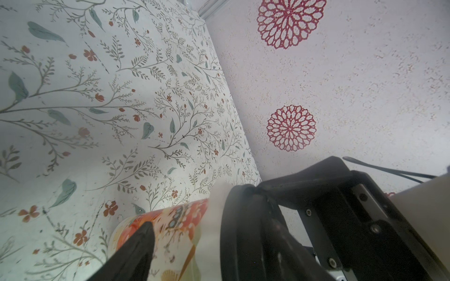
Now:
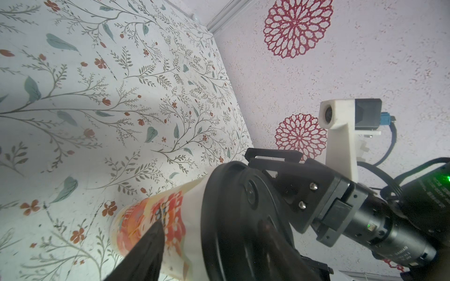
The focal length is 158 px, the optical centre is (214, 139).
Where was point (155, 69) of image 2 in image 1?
[148, 60]
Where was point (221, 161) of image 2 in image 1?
[216, 154]
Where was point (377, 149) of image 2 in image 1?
[360, 139]
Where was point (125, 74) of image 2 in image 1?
[117, 66]
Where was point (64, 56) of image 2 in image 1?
[50, 48]
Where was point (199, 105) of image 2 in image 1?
[193, 97]
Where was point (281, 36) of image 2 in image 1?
[275, 25]
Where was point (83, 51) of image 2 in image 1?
[71, 41]
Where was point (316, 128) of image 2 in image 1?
[305, 120]
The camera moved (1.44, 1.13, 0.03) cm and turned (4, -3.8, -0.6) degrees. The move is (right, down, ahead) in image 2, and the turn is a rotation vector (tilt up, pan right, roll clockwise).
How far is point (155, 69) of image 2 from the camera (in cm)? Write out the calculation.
Same point in image 1: (148, 60)
Lens distortion: small, but non-square pixels can throw off triangulation
Estimated depth ≈ 31.2 cm
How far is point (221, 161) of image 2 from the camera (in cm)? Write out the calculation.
Same point in image 1: (216, 154)
Lens distortion: small
Without the rotation = (216, 154) rotated by (-4, 3.8, 0.6) degrees = (226, 165)
Disparity in x = 226 - 221 = 5 px, too small to triangulate
Estimated depth ≈ 39.3 cm
